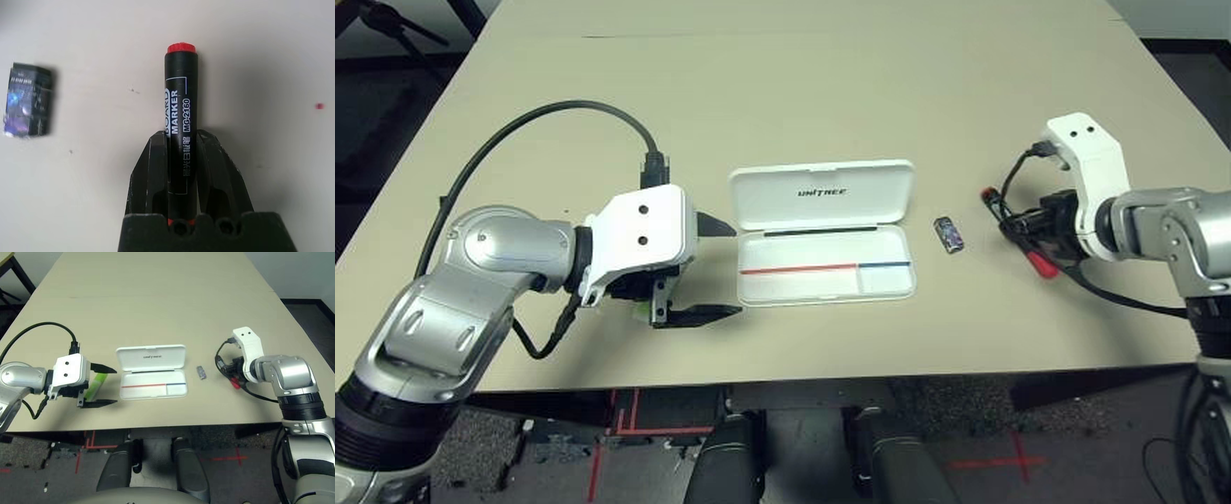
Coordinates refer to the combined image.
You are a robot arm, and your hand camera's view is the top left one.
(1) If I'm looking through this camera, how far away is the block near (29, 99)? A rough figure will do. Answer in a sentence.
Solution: The scene depth at the block near (29, 99) is 12 cm.
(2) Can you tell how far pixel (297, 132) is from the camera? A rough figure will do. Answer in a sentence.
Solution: The camera is separated from pixel (297, 132) by 13 cm.
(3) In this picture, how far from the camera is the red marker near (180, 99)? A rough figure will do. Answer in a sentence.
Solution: The camera sees the red marker near (180, 99) at a depth of 11 cm.
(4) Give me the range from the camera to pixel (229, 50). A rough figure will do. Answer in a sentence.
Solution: Pixel (229, 50) is at a depth of 13 cm.
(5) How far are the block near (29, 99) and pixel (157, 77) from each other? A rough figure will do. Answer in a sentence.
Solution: Between the block near (29, 99) and pixel (157, 77), the distance is 8 cm.
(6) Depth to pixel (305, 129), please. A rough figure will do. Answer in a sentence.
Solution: In this image, the depth of pixel (305, 129) is roughly 13 cm.
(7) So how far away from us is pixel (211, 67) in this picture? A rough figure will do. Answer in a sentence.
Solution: The scene depth at pixel (211, 67) is 13 cm.
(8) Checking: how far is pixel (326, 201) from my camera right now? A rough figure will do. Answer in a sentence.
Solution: By my estimate, pixel (326, 201) is 13 cm from the camera.
